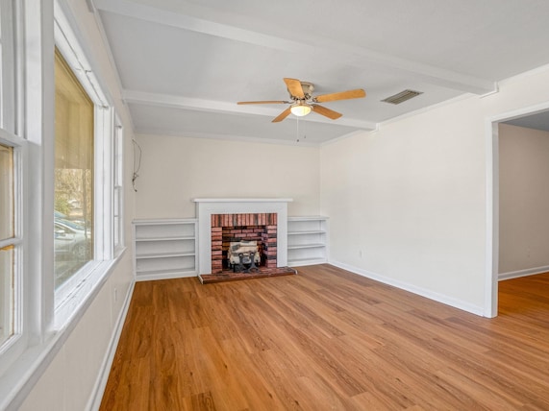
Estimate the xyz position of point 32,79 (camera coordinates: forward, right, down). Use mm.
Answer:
(1044, -850, -444)

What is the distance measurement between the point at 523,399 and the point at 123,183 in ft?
12.9

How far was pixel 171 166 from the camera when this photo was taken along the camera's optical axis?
5.28 metres

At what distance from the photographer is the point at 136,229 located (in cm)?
495

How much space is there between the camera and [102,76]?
2103 mm

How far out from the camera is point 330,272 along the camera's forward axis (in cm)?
536

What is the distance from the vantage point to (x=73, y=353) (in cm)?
144

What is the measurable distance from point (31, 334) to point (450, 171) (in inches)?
161

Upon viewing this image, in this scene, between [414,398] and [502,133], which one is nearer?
[414,398]

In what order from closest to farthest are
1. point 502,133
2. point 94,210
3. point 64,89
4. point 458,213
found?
point 64,89 < point 94,210 < point 458,213 < point 502,133

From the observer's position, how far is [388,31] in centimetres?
219

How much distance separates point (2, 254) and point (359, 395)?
2.08m

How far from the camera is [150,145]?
5.15 metres

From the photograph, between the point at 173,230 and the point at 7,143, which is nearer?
the point at 7,143

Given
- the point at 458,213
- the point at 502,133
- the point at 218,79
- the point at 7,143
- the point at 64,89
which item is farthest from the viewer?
the point at 502,133

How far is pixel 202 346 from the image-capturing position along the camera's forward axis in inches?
104

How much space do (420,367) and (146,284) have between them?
12.9ft

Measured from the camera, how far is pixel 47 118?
1.12m

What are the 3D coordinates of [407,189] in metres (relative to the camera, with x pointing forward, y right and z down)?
(4.25, 1.92, -0.23)

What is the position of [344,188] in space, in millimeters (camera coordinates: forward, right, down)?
(5586, 1332, -319)

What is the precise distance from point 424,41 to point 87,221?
2.95m

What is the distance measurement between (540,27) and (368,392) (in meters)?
2.88
